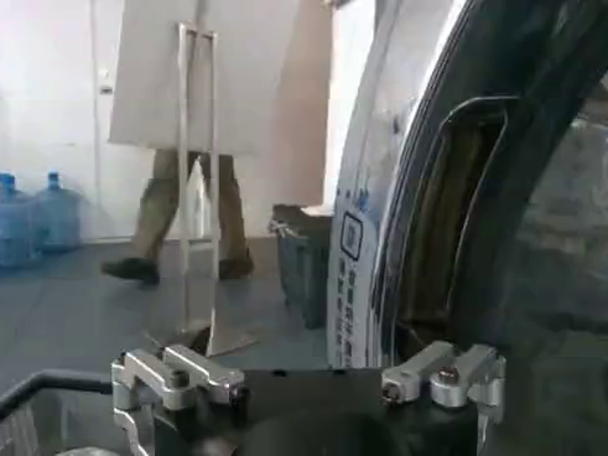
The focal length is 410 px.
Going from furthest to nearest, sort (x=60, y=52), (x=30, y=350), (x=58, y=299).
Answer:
(x=60, y=52), (x=58, y=299), (x=30, y=350)

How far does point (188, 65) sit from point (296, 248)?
73.0 cm

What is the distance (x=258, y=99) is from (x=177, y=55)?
363 millimetres

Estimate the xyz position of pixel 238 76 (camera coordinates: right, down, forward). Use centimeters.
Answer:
(-23.4, -53.5, 144.7)

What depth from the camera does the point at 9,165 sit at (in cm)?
262.2

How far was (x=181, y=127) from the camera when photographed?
1298 mm

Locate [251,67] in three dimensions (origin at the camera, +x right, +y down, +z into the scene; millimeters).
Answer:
(-189, -574, 1473)

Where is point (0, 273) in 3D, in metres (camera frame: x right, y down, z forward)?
(-1.654, 0.245, 2.127)

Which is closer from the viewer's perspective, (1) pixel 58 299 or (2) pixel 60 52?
(1) pixel 58 299

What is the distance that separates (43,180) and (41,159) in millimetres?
142

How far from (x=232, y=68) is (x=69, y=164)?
6.363 ft

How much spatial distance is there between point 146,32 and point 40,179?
2.053m

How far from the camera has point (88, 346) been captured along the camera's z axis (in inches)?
52.74

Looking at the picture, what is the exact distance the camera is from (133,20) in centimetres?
115.0

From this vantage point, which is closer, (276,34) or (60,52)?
(276,34)

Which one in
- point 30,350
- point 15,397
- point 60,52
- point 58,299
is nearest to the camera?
point 15,397

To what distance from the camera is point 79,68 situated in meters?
2.711

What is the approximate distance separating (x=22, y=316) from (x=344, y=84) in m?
1.673

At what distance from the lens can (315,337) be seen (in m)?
1.516

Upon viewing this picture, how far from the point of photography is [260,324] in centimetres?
163.6

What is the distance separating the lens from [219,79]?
4.592 ft

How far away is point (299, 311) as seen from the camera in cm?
168.9
